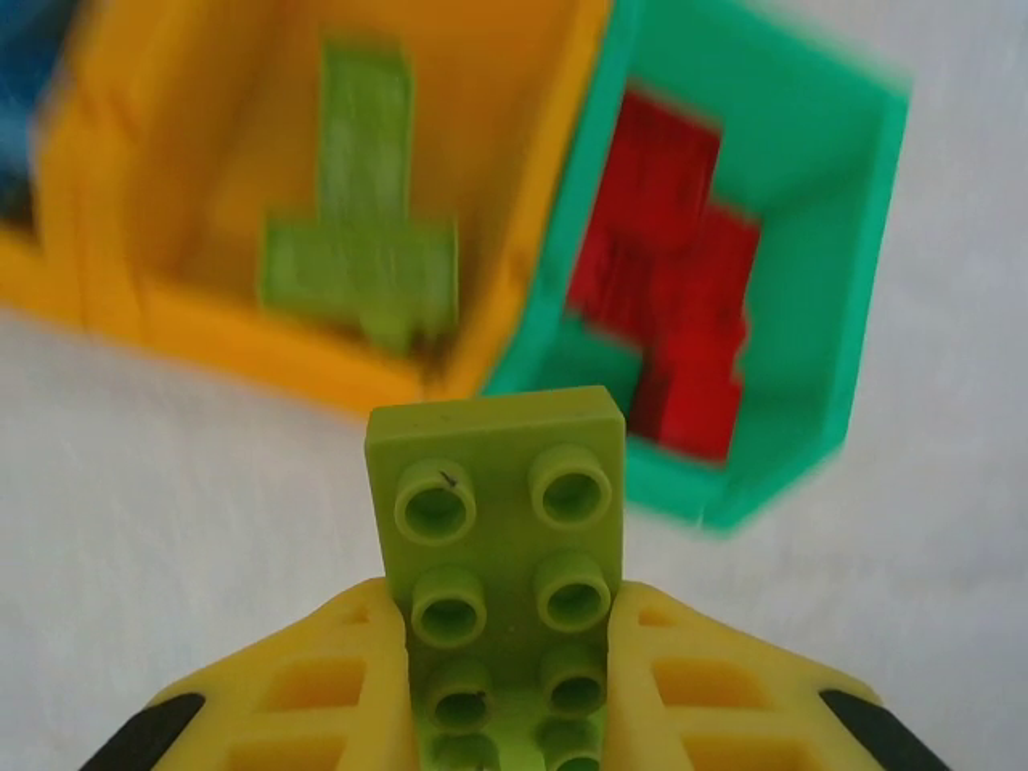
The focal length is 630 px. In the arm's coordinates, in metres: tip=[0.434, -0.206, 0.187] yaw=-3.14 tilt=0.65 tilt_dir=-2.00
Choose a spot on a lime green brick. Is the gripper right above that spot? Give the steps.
Lime green brick: at (498, 482)
Going straight down, the gripper lands at: (510, 626)
Offset right in the picture ≈ -0.006 m
Offset up in the picture ≈ 0.022 m
Picture right, in the arm's axes = (cos(yaw), sin(yaw)) = (cos(-3.14), sin(-3.14)) = (-1.000, -0.002)
Picture up, in the arm's axes = (-sin(yaw), cos(yaw)) = (0.002, -1.000)
Move = offset right × picture right + offset up × picture up = -0.006 × (-1.000, -0.002) + 0.022 × (0.002, -1.000) = (0.006, -0.022) m
New position = tip + move = (0.434, -0.206) + (0.006, -0.022) = (0.440, -0.228) m
Length of the move = √(0.006² + (-0.022)²) = 0.023 m
Lined up (within 0.02 m)? 0.023 ≥ 0.02, so no
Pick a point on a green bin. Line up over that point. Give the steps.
Green bin: at (836, 305)
Going straight down, the gripper lands at: (510, 626)
Offset right in the picture ≈ 0.151 m
Offset up in the picture ≈ 0.081 m
Picture right, in the arm's axes = (cos(yaw), sin(yaw)) = (cos(-3.14), sin(-3.14)) = (-1.000, -0.002)
Picture up, in the arm's axes = (-sin(yaw), cos(yaw)) = (0.002, -1.000)
Move = offset right × picture right + offset up × picture up = 0.151 × (-1.000, -0.002) + 0.081 × (0.002, -1.000) = (-0.151, -0.081) m
New position = tip + move = (0.434, -0.206) + (-0.151, -0.081) = (0.283, -0.287) m
Length of the move = √((-0.151)² + (-0.081)²) = 0.171 m
Lined up before the move (within 0.02 m)? 0.171 ≥ 0.02, so no
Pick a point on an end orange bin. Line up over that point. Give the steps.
End orange bin: at (65, 241)
Going straight down, the gripper lands at: (510, 626)
Offset right in the picture ≈ -0.095 m
Offset up in the picture ≈ 0.085 m
Picture right, in the arm's axes = (cos(yaw), sin(yaw)) = (cos(-3.14), sin(-3.14)) = (-1.000, -0.002)
Picture up, in the arm's axes = (-sin(yaw), cos(yaw)) = (0.002, -1.000)
Move = offset right × picture right + offset up × picture up = -0.095 × (-1.000, -0.002) + 0.085 × (0.002, -1.000) = (0.095, -0.085) m
New position = tip + move = (0.434, -0.206) + (0.095, -0.085) = (0.529, -0.291) m
Length of the move = √(0.095² + (-0.085)²) = 0.127 m
Lined up before the move (within 0.02 m)? 0.127 ≥ 0.02, so no
